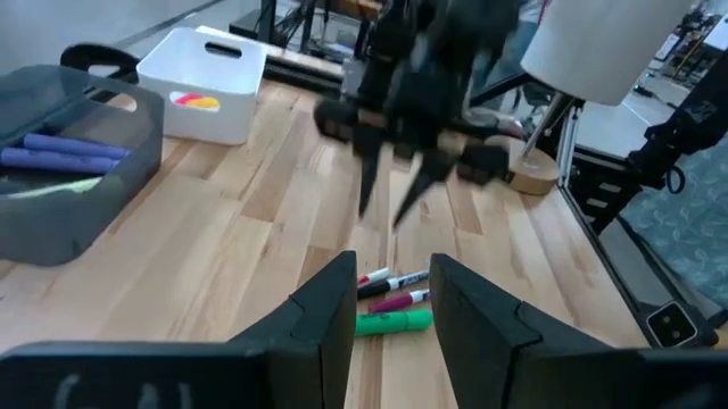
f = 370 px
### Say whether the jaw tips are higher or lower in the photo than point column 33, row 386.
higher

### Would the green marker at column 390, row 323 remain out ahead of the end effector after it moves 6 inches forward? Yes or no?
yes

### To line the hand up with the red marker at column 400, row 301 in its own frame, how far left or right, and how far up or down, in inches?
right: 0.9 inches and down: 6.2 inches

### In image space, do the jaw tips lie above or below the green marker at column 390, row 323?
above

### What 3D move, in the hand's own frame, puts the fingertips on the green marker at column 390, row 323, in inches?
right: 0.4 inches, down: 6.2 inches and forward: 7.2 inches

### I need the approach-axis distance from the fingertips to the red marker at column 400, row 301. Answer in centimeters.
approx. 21.4 centimeters

